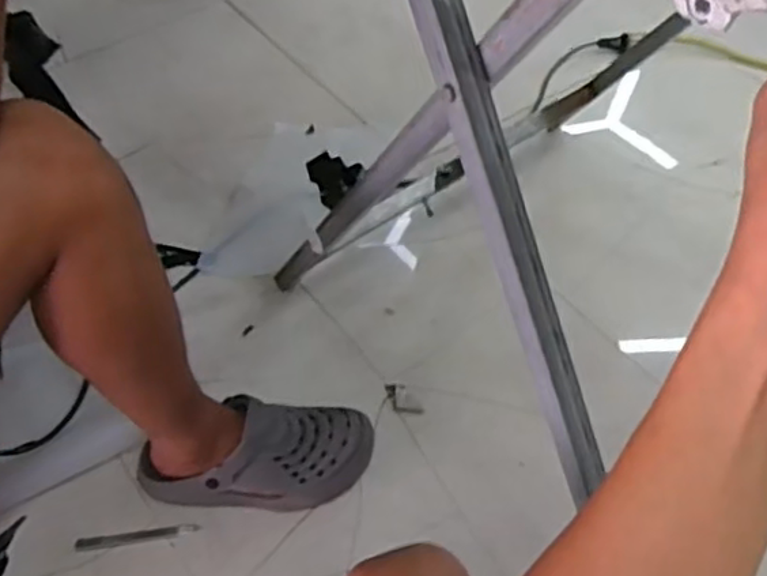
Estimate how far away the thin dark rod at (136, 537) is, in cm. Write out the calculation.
Endpoints: (73, 546), (199, 529)
Actual size ≈ 14.4 cm
Size in pixels = √((199 − 73)² + (546 − 529)²) = 127 px
Focal length ≈ 800 px
Distance = focal length × actual size / size in pixels = 800 × 14.4 / 127 = 90.7 cm
